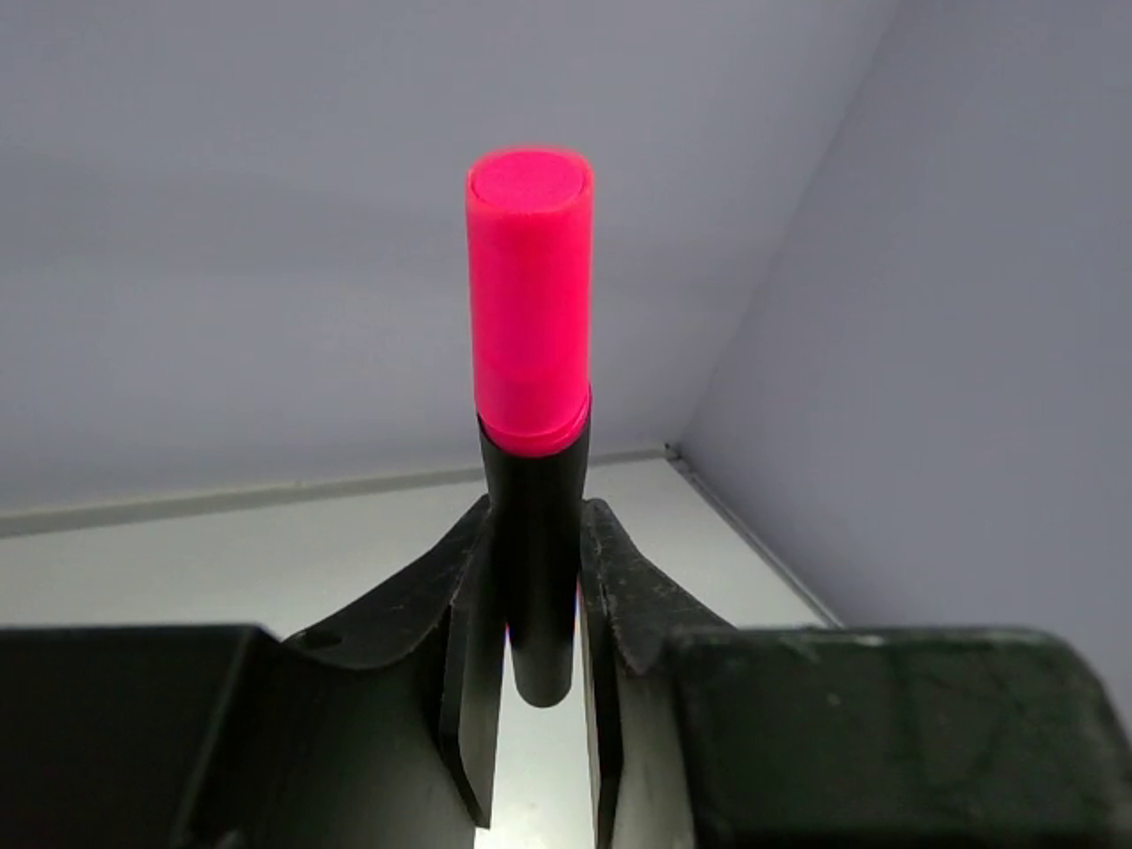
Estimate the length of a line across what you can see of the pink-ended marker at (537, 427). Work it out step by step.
Real size: about 1.6 cm
Endpoints: (481, 427), (588, 427)
Apparent size = 588 - 481 = 107 px
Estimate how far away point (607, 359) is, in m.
0.843
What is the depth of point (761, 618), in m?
0.740
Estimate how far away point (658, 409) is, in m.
0.969
